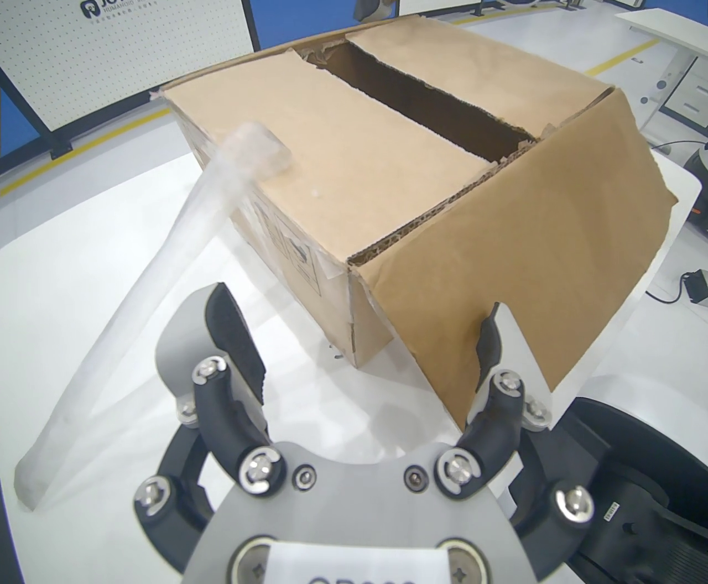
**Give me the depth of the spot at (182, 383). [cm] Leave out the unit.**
8.0

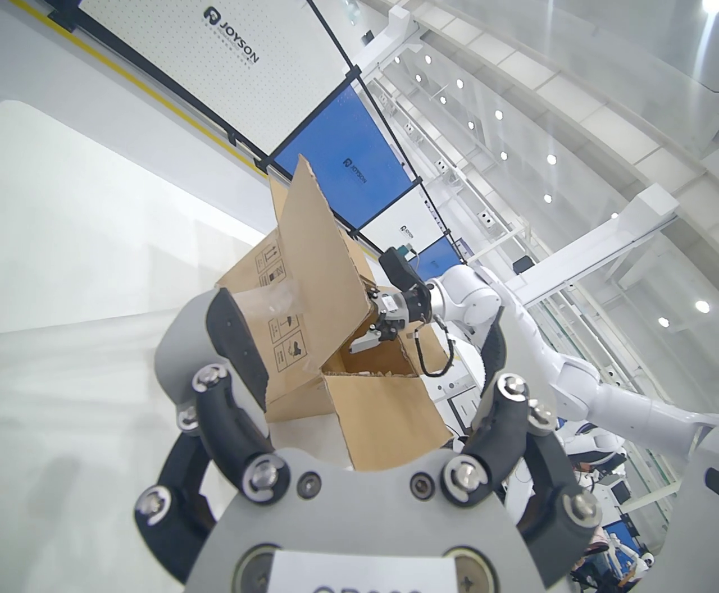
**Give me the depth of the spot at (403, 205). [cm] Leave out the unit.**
345.9

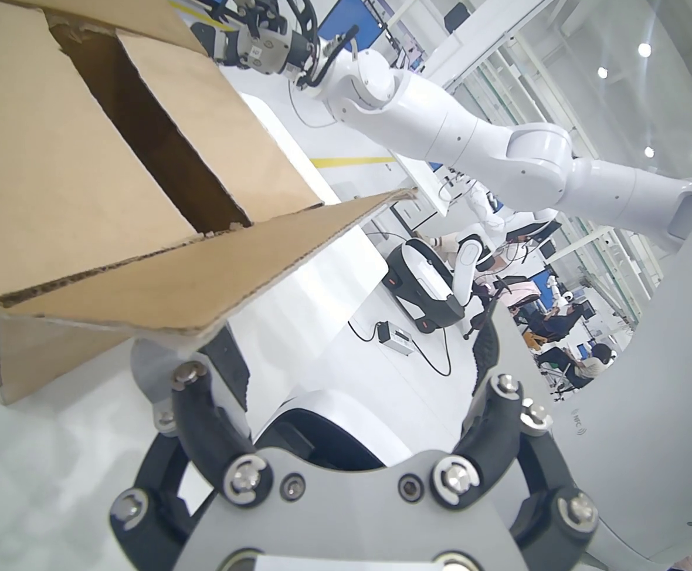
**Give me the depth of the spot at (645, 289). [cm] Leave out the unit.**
505.4

